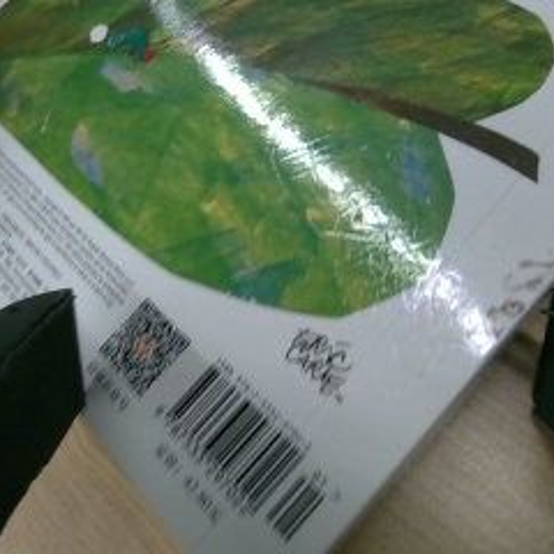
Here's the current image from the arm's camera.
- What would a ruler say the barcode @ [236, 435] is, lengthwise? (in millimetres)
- 21 millimetres
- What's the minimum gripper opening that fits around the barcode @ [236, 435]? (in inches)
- 0.5 inches
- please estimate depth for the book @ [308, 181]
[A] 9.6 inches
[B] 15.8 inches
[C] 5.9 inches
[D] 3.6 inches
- [D] 3.6 inches
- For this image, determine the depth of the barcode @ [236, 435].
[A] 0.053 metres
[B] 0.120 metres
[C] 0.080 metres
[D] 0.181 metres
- [C] 0.080 metres
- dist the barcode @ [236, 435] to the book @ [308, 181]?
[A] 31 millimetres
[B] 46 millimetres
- [B] 46 millimetres
